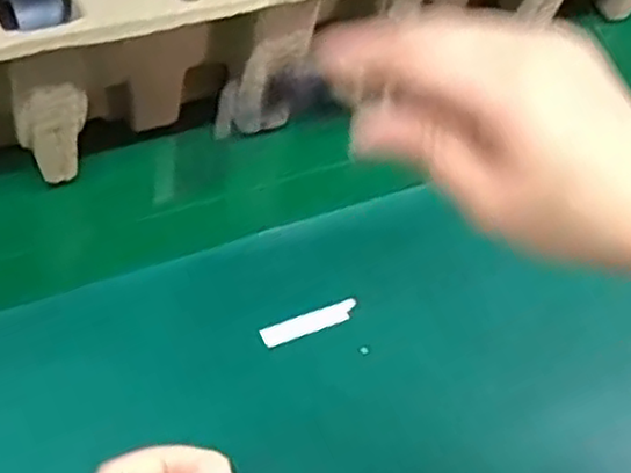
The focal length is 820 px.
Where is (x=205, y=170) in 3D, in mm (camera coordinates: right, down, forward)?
(-71, -42, 522)

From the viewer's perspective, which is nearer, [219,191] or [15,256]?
[15,256]

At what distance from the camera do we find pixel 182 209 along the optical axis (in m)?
0.522

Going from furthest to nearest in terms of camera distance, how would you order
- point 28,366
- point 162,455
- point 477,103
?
point 28,366 > point 162,455 > point 477,103

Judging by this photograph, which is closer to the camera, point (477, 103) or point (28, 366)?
point (477, 103)

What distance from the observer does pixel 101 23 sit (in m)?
0.393

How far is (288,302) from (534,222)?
20.0 cm

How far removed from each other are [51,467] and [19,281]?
0.419 ft

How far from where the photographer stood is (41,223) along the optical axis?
0.484 metres

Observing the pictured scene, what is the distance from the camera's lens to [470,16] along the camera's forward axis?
0.310 meters

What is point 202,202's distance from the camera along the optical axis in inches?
20.72

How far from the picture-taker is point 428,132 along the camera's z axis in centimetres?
29.3

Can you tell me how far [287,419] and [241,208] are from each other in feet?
0.507

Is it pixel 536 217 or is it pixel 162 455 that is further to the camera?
pixel 162 455

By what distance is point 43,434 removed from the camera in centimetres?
40.9

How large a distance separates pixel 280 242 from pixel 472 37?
0.623 feet

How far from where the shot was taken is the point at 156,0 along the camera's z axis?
41.1 centimetres

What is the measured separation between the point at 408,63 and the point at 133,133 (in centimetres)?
25.9

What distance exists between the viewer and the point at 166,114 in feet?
1.647

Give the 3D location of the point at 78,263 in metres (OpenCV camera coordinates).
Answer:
(-0.148, 0.017, 0.498)

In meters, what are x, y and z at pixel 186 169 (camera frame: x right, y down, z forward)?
(-0.083, -0.043, 0.519)

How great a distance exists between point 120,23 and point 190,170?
0.454 feet

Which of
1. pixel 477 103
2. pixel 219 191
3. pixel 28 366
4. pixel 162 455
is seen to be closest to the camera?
pixel 477 103
